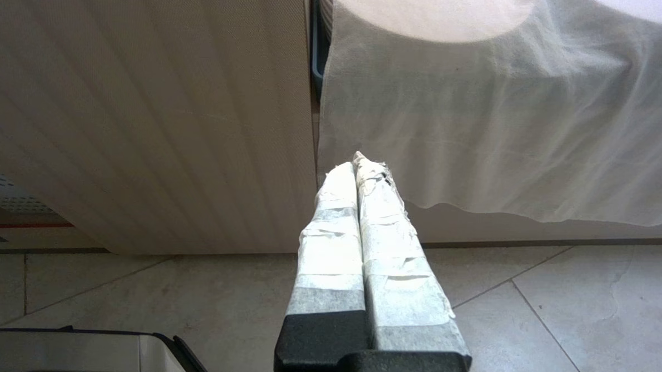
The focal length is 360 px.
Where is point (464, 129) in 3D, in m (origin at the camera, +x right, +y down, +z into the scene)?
(0.148, -0.063, 0.403)

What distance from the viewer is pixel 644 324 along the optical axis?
656 millimetres

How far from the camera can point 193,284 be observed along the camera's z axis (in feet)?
2.31

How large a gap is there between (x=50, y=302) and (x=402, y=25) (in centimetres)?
80.7

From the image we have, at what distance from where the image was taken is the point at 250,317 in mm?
667

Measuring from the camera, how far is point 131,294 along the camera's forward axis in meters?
0.69

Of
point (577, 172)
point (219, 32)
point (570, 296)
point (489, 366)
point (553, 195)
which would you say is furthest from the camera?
point (570, 296)

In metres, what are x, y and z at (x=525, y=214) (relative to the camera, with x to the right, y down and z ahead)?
(0.301, 0.044, 0.556)

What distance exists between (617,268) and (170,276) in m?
0.90

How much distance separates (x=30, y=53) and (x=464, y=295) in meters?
0.72

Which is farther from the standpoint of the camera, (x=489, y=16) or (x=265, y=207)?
(x=265, y=207)

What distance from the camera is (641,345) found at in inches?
25.07

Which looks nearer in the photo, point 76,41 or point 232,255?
point 76,41

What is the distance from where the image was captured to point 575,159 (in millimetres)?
447

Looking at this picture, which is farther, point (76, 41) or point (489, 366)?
point (489, 366)

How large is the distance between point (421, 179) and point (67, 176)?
1.527 ft

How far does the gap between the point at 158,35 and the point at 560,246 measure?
0.80m

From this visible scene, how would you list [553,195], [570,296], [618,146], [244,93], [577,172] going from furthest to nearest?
[570,296]
[553,195]
[577,172]
[618,146]
[244,93]

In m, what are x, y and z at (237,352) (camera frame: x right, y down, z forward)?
(-0.170, 0.301, 0.633)

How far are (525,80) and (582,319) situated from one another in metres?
0.54

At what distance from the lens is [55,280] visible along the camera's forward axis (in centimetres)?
71.1

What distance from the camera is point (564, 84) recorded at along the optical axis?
363mm

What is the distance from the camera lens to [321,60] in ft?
1.20
